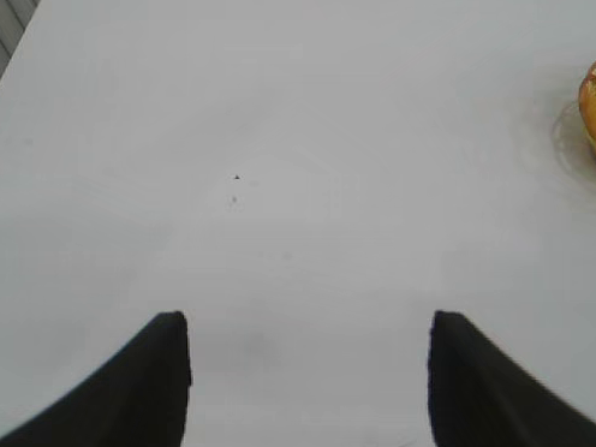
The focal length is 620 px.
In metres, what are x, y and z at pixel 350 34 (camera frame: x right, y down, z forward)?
(0.042, -0.151, 0.495)

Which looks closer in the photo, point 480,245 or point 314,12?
point 480,245

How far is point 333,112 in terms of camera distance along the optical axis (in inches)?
17.55

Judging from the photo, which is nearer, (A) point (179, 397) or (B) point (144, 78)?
(A) point (179, 397)

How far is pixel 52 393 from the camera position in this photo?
333 mm

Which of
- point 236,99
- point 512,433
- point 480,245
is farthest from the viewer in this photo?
point 236,99

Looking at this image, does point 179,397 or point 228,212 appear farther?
point 228,212

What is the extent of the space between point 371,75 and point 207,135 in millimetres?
134

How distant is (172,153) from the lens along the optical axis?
1.398 ft

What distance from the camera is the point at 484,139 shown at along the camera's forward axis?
428 millimetres

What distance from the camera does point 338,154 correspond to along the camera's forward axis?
423mm

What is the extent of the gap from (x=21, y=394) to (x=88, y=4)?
1.109ft

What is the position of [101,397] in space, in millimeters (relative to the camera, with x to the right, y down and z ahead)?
(-28, 24, 89)

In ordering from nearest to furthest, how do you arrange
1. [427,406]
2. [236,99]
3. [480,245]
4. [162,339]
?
[162,339], [427,406], [480,245], [236,99]

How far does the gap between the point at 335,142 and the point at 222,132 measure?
0.08 meters

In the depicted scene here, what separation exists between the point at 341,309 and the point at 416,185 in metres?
0.10

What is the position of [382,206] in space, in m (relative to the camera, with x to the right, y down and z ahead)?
(0.054, -0.011, 0.398)

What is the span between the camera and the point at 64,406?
3.41 inches

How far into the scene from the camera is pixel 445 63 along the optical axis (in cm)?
47.5

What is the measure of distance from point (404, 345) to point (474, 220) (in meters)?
0.10

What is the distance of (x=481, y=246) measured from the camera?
379 mm

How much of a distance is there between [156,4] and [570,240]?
1.228 feet

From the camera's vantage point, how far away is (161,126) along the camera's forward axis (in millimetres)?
441
